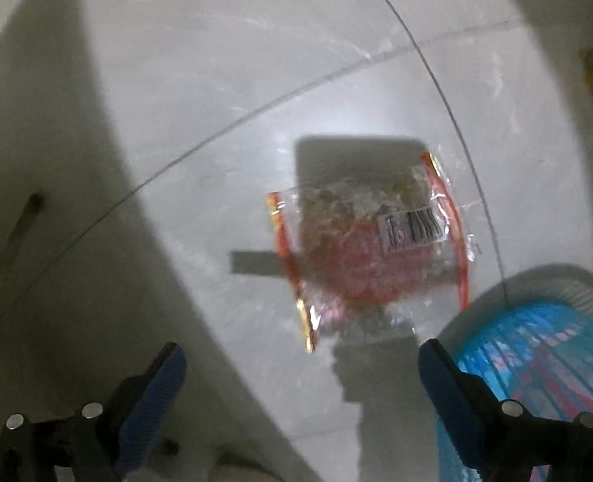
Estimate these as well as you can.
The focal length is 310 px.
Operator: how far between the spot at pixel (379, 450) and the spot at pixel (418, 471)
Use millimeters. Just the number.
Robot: 76
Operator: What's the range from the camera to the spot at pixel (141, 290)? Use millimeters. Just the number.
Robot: 269
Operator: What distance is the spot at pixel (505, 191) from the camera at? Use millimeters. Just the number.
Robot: 205
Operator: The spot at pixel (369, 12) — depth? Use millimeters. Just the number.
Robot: 189
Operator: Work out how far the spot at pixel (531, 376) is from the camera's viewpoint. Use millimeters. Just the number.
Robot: 183
